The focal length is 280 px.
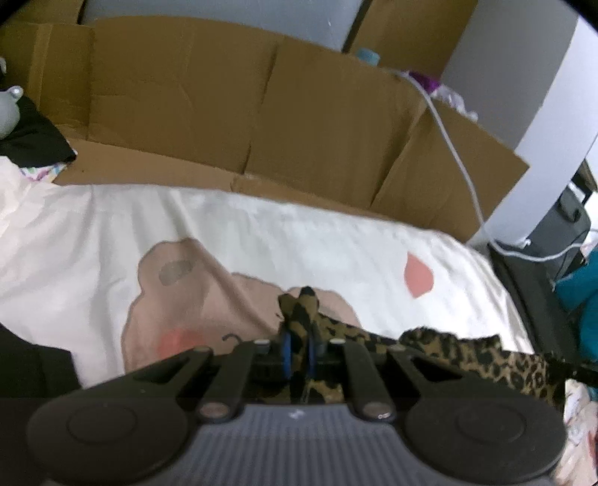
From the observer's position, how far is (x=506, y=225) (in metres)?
0.455

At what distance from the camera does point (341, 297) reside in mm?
273

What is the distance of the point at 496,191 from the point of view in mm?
380

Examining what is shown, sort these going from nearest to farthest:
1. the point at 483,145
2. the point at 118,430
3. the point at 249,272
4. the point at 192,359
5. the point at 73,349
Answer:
the point at 118,430
the point at 192,359
the point at 73,349
the point at 249,272
the point at 483,145

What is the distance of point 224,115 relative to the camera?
1.094 ft

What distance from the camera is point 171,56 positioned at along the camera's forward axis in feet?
0.851

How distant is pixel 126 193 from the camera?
0.255m

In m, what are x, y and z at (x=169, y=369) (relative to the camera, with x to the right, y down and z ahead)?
(-0.042, 0.034, 0.079)

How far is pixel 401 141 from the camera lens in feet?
1.169

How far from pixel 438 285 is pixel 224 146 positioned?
14.06 inches

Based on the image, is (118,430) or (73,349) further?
(73,349)

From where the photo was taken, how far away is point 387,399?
6.3cm

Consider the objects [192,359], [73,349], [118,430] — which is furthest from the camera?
[73,349]

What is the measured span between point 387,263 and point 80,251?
0.337 meters

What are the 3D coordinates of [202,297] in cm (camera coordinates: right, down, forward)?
(-7.7, 2.7, 21.5)

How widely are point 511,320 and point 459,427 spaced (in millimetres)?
420

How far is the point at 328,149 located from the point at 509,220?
1.330 ft

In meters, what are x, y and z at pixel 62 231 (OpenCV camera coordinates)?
(-0.225, -0.032, 0.195)

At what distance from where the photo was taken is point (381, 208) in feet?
1.423

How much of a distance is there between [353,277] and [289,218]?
0.342ft

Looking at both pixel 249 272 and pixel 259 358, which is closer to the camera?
pixel 259 358

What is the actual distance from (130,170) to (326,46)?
34.1 centimetres

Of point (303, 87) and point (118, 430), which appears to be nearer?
point (118, 430)
